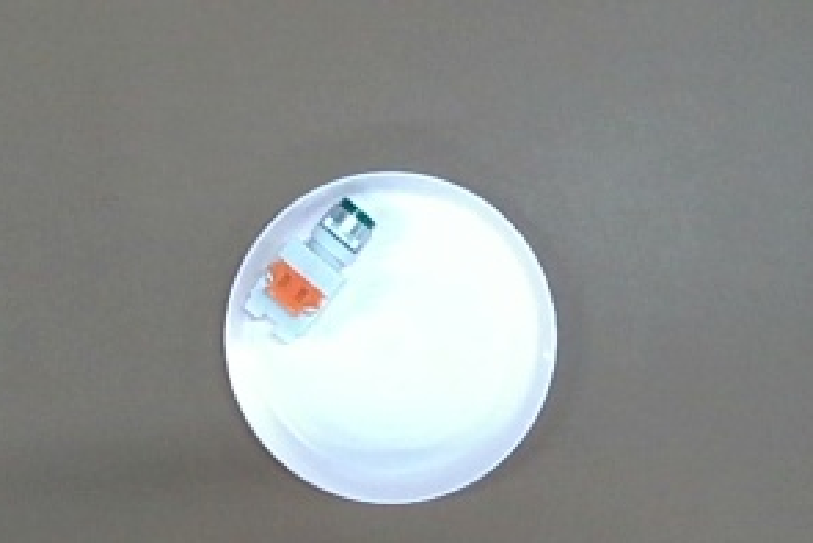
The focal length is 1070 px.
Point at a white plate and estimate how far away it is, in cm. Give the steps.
Location: (414, 381)
Edge pixels: (273, 219), (507, 453)
Size in pixels = √((507 - 273)² + (453 - 219)²) = 331 px
Actual size ≈ 18.3 cm
Depth = focal length × actual size / size in pixels = 1070 × 18.3 / 331 = 59.2 cm
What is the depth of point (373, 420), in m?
0.612
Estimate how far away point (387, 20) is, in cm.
59.4
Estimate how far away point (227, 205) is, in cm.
60.5
